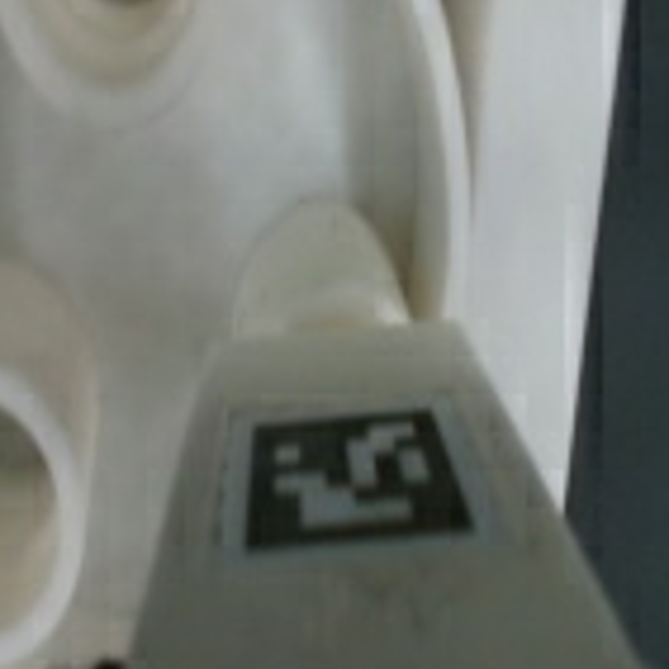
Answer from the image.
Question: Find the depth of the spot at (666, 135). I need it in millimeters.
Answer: approximately 151 mm

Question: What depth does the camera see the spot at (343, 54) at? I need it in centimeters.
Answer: approximately 12.6 cm

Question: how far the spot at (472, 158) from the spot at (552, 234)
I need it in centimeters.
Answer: approximately 1.5 cm

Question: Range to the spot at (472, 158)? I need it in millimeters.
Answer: approximately 116 mm

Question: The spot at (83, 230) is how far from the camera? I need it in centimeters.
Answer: approximately 12.9 cm

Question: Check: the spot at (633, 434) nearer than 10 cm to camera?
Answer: no

